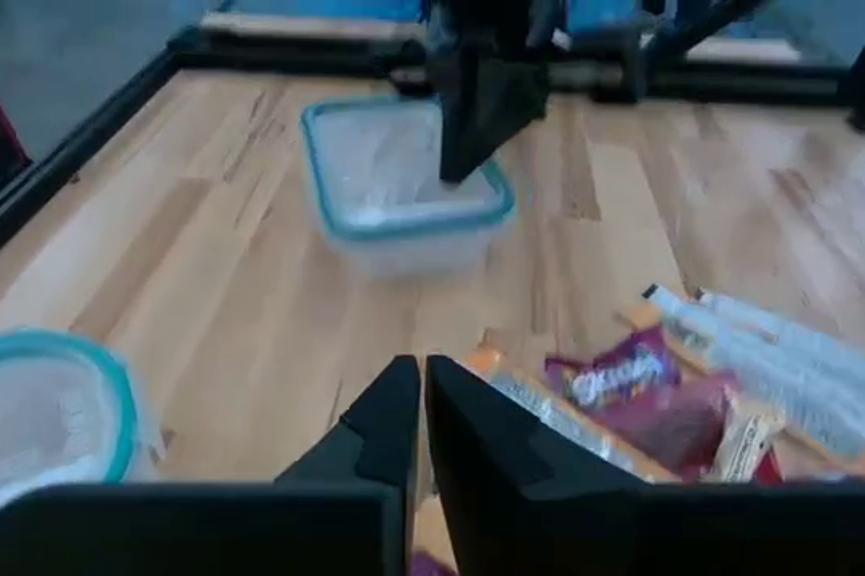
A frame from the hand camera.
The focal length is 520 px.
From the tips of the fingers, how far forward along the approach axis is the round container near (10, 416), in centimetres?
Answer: 7 centimetres
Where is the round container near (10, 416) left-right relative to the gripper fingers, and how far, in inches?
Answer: left: 6 inches
